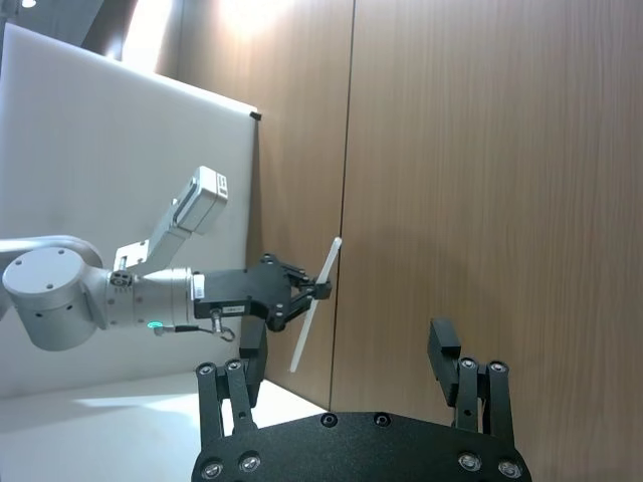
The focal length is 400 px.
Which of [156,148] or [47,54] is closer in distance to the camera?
[47,54]

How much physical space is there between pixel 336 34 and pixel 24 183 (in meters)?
0.681

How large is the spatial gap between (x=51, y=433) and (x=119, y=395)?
0.475ft

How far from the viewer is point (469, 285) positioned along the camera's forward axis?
572 millimetres

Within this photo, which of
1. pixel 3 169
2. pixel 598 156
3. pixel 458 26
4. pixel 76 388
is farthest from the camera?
pixel 76 388

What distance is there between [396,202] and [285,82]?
48.2 cm

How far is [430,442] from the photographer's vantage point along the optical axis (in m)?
0.109

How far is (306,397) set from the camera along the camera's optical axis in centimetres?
84.4

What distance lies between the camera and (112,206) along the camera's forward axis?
83.6cm

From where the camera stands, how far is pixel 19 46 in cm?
72.4

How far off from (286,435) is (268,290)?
0.332 meters

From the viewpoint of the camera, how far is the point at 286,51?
973 millimetres

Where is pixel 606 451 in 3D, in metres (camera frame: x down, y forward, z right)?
(0.235, 0.438, 0.316)

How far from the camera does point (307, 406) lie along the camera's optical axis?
0.808 metres

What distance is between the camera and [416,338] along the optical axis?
0.638 meters

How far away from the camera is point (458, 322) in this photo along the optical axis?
1.909 ft

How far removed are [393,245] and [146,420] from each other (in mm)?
533

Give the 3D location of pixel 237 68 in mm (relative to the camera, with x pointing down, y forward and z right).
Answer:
(-515, 1171, -256)

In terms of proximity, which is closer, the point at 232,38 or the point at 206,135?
the point at 206,135

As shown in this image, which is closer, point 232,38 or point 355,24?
point 355,24

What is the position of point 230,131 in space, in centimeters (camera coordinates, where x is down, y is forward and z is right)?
(-28.5, 101.7, -24.0)

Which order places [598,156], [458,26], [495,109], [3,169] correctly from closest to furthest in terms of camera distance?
[598,156] < [495,109] < [458,26] < [3,169]

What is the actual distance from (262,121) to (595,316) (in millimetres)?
861
